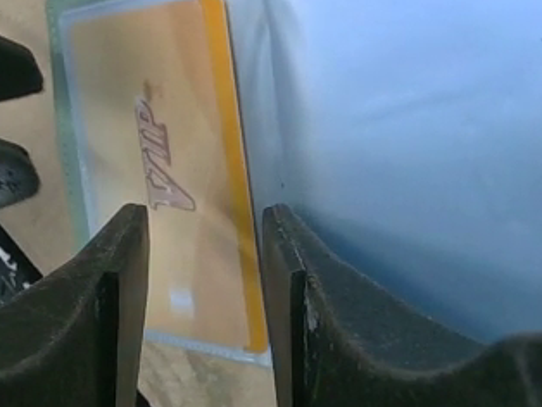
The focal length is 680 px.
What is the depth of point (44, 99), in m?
0.22
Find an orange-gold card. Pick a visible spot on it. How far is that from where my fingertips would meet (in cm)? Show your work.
Where the fingertips would meet: pixel (204, 217), depth ≈ 15.0 cm
Orange-gold card: pixel (161, 145), depth ≈ 17.1 cm
Ahead = object depth - fingertip depth = 17.1 - 15.0 = 2.1 cm
Right of the fingertips ≈ -1.1 cm
Down from the fingertips ≈ -1.6 cm
Distance = √(ahead² + right² + down²) = √(2.1² + (-1.1)² + (-1.6)²) = 2.9 cm
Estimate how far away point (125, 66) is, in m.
0.17
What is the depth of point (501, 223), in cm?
11.9
